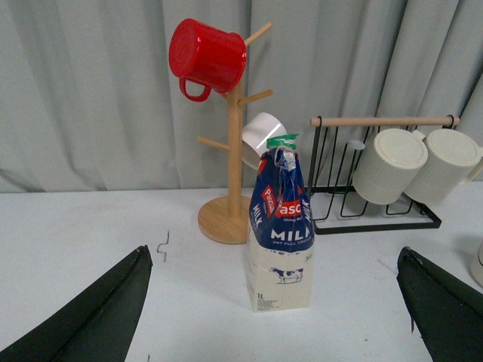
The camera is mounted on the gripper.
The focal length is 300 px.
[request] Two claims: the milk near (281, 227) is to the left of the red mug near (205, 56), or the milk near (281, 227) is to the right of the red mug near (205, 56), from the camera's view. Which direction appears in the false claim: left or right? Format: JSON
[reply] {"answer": "left"}
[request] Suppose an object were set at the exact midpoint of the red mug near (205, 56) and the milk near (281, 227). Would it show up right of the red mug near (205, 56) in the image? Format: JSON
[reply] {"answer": "yes"}
